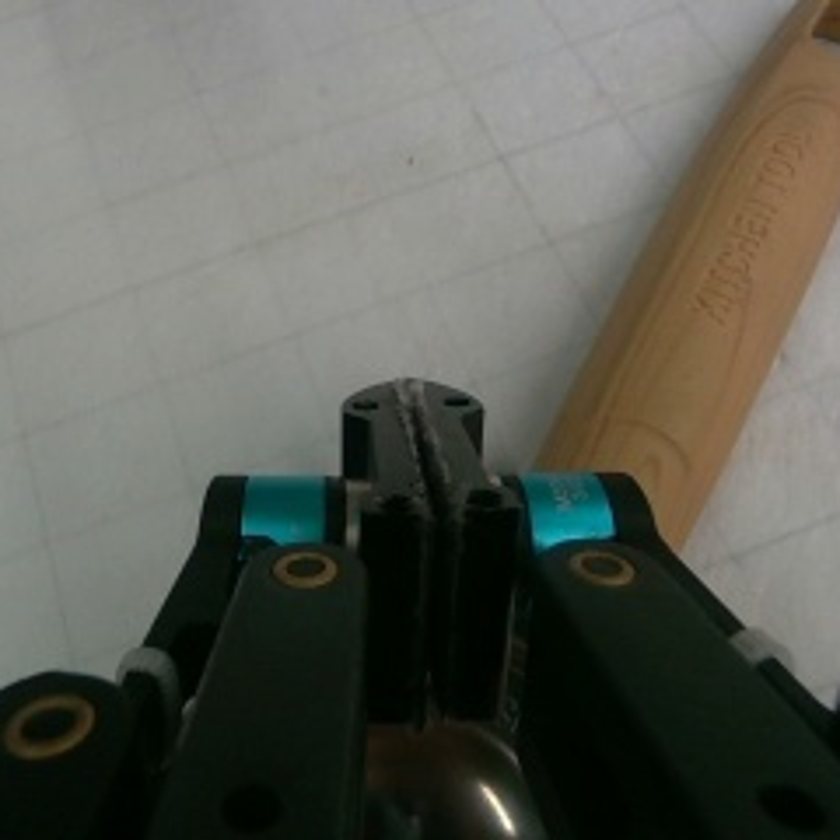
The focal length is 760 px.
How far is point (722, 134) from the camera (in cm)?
12.5
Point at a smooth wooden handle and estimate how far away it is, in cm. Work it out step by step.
Location: (656, 404)
Edges: (667, 210), (807, 283)
Size in pixels = √((807 - 667)² + (283 - 210)²) = 158 px
Actual size ≈ 2.3 cm
Distance = focal length × actual size / size in pixels = 760 × 2.3 / 158 = 11.1 cm
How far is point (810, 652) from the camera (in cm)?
10.3
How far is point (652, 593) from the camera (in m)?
0.062
